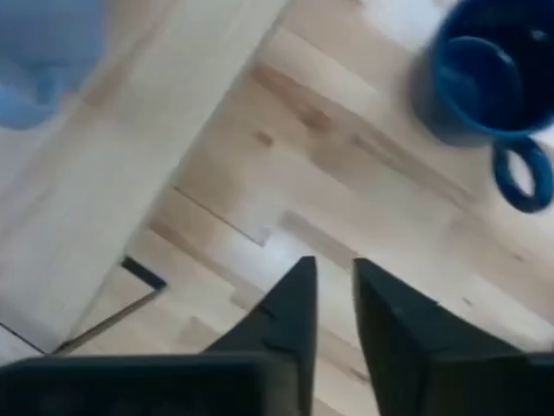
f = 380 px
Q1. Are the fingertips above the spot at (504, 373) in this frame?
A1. yes

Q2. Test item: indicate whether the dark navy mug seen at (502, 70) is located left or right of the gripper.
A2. right

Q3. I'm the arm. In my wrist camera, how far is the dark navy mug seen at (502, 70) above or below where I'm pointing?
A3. up by 0.054 m

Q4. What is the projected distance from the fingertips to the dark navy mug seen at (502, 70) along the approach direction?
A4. around 0.255 m

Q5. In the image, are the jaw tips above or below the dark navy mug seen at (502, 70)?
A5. below

